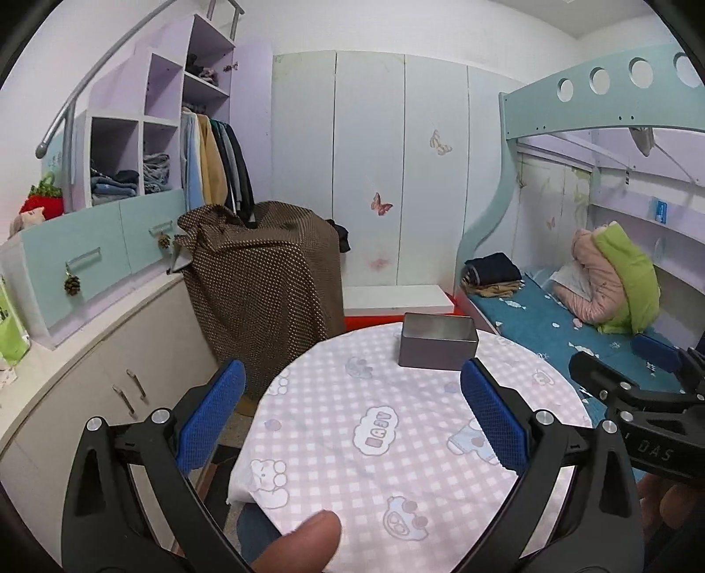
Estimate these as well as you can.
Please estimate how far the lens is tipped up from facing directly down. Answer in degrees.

Around 68°

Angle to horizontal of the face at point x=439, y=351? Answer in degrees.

Around 90°

